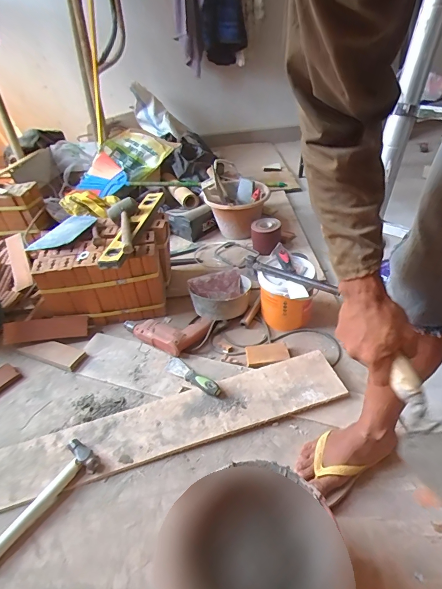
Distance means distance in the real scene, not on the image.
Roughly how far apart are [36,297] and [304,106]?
100.2 cm

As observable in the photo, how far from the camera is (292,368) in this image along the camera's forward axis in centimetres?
92.0

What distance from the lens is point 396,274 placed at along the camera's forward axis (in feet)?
1.764

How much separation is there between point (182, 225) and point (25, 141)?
3.314ft

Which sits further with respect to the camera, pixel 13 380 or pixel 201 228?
pixel 201 228

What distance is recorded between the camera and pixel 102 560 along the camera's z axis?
0.647m

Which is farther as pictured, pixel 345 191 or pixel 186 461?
pixel 186 461

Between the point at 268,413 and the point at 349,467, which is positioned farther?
the point at 268,413

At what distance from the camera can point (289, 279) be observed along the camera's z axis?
961mm

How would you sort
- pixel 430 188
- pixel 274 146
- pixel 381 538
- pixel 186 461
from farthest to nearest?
1. pixel 274 146
2. pixel 186 461
3. pixel 381 538
4. pixel 430 188

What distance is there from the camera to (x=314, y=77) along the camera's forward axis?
13.68 inches

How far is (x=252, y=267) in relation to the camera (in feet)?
3.333

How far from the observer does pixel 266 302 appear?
1.011 m

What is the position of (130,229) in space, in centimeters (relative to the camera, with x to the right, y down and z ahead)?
(-26.3, -18.9, 104.8)

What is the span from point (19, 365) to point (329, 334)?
88.2 cm

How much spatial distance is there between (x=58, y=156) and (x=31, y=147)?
0.131 metres

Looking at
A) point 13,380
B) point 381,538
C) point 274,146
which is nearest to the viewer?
point 381,538

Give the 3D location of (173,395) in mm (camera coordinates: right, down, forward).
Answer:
(-119, 252, 901)

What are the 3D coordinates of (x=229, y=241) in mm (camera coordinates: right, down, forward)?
(32, -214, 1447)

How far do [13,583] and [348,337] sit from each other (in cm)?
71.0

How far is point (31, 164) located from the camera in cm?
176.4

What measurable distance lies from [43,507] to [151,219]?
78.2cm

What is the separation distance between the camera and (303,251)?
1337 millimetres
